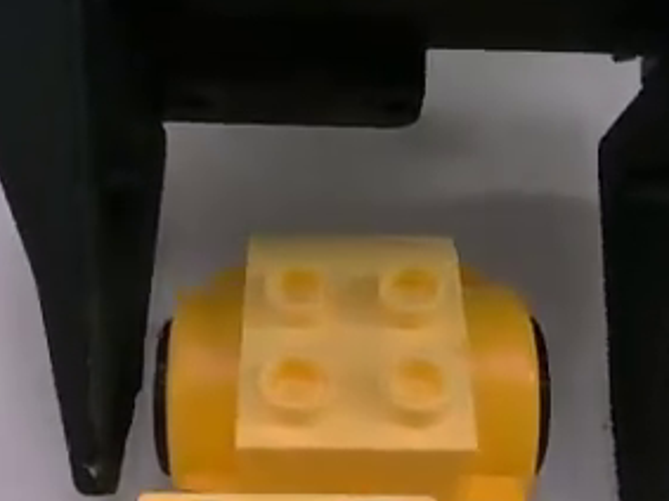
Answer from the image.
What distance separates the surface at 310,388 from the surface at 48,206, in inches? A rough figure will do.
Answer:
The distance is about 2 in.
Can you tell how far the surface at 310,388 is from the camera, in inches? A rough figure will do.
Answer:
That's 5 in.
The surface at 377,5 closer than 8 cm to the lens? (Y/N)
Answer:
N.
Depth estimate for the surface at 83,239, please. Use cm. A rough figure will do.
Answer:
The surface at 83,239 sits about 13 cm away.
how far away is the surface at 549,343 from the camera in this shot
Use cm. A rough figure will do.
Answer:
Close to 18 cm.
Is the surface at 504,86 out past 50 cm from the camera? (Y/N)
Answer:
N.
